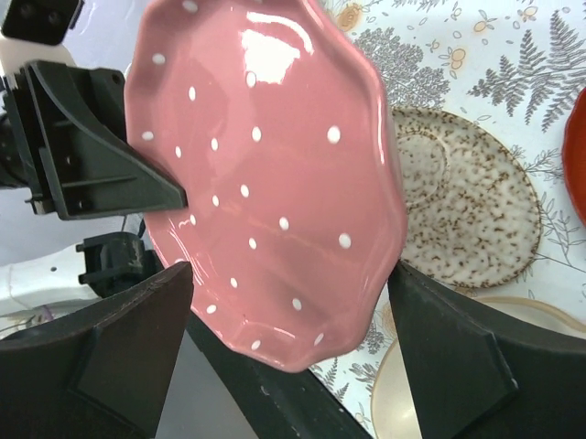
Looking down the gripper's axis, how far ahead of the tips is the speckled beige plate near column 474, row 223, in meters? Round it.
0.09

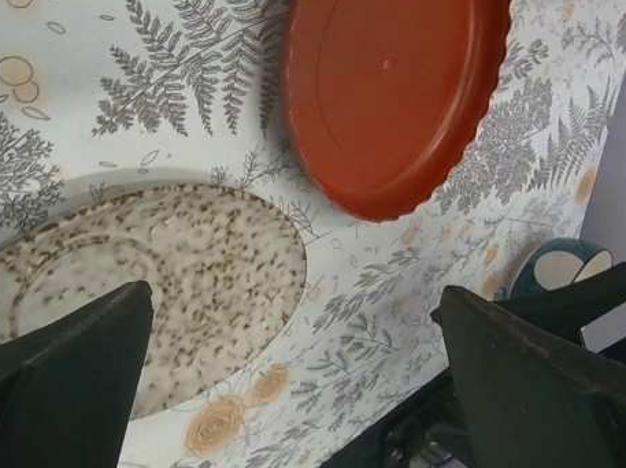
Looking down the gripper's axis, how far ahead of the tips is the red-brown plate near column 395, row 43, in meters? Round it.
0.18

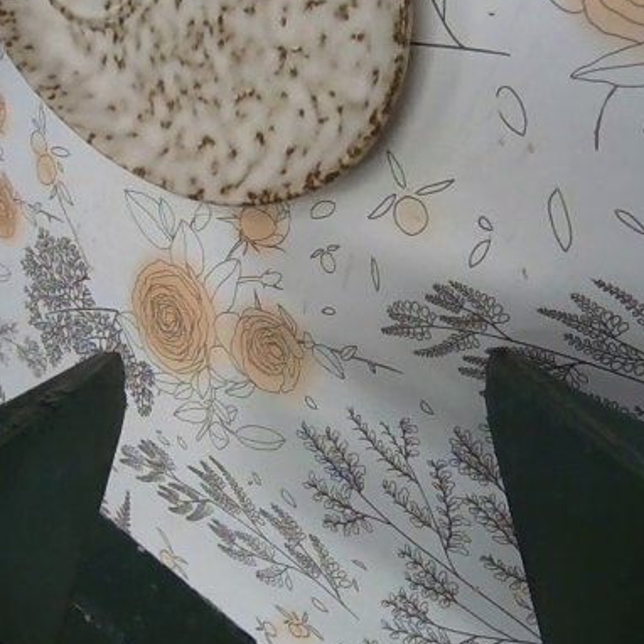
Looking down the gripper's axis, how far ahead of the tips is the speckled beige plate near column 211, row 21, in meters? Round it.
0.08

